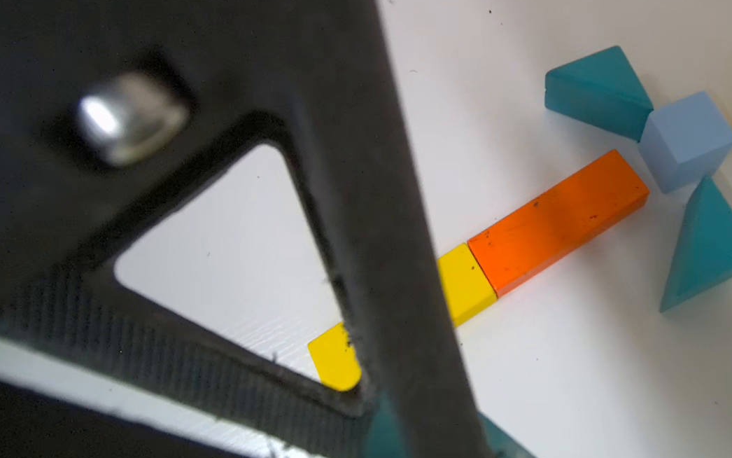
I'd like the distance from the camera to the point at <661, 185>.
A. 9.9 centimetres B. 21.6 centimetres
B. 21.6 centimetres
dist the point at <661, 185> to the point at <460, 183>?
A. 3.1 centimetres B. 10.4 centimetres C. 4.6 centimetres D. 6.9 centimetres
B. 10.4 centimetres
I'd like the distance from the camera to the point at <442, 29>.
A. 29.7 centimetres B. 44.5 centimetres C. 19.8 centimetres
A. 29.7 centimetres
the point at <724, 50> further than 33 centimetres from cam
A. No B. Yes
A. No
